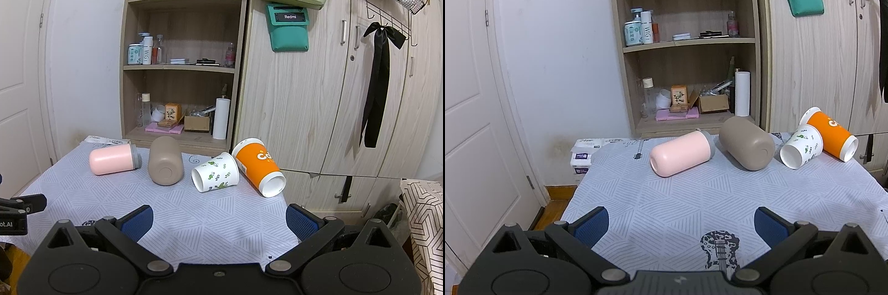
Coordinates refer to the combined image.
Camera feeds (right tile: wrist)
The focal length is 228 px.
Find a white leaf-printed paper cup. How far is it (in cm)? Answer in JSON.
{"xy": [801, 147], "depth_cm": 37.8}
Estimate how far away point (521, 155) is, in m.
1.214
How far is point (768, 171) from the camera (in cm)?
40.4
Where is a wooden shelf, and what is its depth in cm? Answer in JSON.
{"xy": [688, 41], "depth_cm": 70.9}
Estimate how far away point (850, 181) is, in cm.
34.4
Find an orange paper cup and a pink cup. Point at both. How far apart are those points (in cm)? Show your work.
Orange paper cup: pixel (829, 138), depth ≈ 41.4 cm
Pink cup: pixel (681, 156), depth ≈ 40.2 cm
Difference across the image ≈ 32.2 cm
Depth difference = 41.4 - 40.2 = 1.2 cm
Straight-line distance = sqrt(difference across the image^2 + depth difference^2) = sqrt(32.2^2 + 1.2^2) = 32.2 cm
